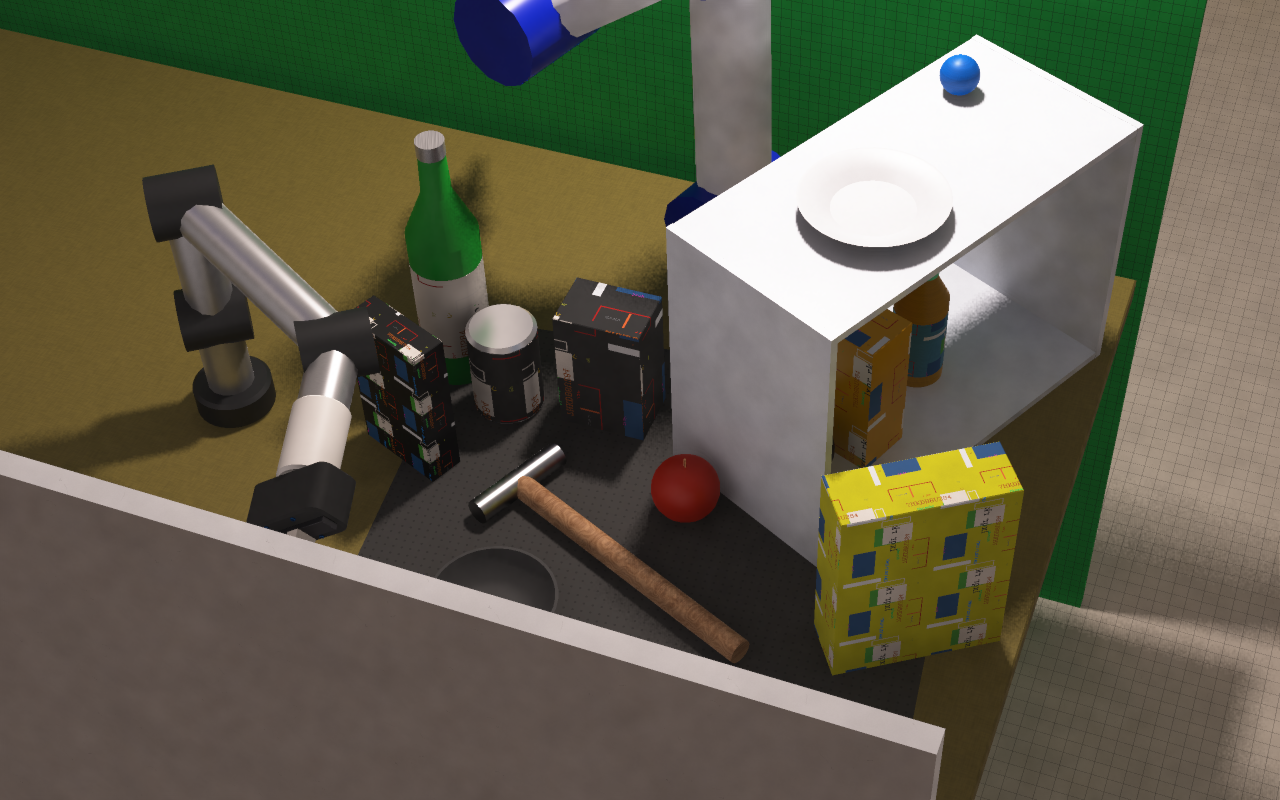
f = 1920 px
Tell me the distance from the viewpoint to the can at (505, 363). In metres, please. Its depth is about 1.95 metres.
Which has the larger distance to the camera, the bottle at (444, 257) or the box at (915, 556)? The bottle is more distant.
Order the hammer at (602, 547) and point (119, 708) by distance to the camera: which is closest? Point (119, 708), by the look of it.
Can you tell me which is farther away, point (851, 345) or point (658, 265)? Point (658, 265) is farther.
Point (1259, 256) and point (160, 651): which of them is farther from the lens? Point (1259, 256) is further.
